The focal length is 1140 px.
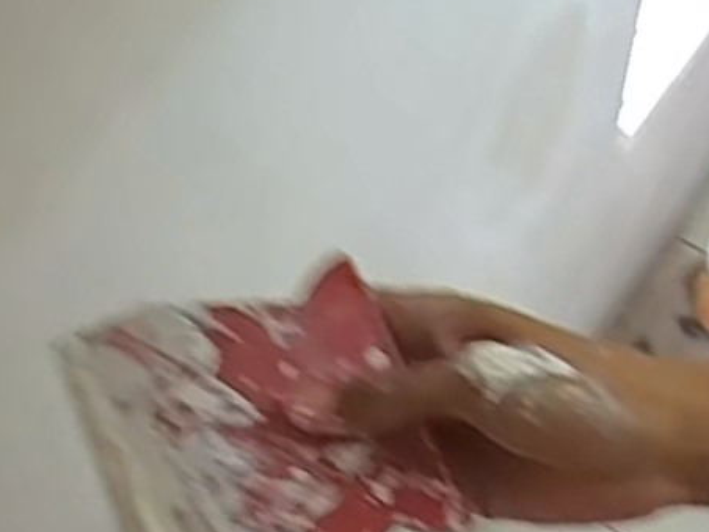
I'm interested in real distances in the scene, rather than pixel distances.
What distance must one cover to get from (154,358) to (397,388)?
0.09 meters

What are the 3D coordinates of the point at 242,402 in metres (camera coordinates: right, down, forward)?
(-0.038, 0.047, 0.394)

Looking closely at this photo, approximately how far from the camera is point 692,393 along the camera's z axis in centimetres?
37.1

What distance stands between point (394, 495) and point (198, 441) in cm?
6.8

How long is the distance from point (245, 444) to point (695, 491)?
0.15m

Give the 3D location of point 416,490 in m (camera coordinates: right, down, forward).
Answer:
(0.021, 0.076, 0.382)

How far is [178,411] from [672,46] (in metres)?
1.68

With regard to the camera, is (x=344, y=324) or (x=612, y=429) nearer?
(x=612, y=429)

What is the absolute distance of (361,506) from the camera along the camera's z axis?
0.38 metres

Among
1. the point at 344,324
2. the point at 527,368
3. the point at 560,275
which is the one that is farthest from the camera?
the point at 560,275

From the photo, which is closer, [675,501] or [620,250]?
[675,501]

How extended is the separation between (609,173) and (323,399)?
109.0 cm

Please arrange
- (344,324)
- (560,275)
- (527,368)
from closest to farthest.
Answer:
1. (527,368)
2. (344,324)
3. (560,275)

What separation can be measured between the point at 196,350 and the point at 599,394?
14.0 centimetres

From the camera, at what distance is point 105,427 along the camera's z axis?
39.2 cm

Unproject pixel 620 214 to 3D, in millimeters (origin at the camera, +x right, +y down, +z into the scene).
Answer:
(338, -65, 1427)

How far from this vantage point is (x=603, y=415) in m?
0.36

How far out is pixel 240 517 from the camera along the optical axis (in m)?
0.38

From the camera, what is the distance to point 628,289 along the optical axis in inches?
57.30

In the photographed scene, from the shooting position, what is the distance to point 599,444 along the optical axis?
1.199 feet

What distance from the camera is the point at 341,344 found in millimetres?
400

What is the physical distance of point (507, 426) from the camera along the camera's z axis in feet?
1.19
